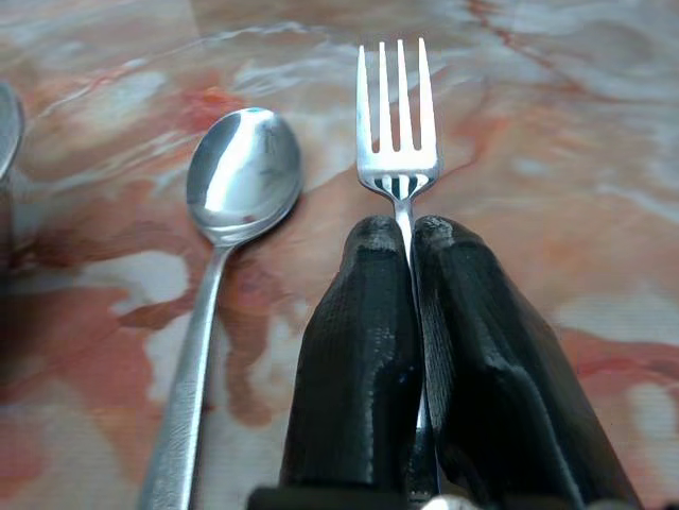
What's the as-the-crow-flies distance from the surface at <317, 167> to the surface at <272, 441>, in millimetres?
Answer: 95 mm.
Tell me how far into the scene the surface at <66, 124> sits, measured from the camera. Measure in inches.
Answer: 7.8 in.
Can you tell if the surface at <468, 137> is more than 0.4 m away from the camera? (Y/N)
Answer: N.
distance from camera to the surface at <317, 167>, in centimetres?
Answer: 15.5 cm.
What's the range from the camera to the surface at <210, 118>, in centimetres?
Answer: 19.3 cm.
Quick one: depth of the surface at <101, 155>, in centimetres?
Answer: 17.8 cm.
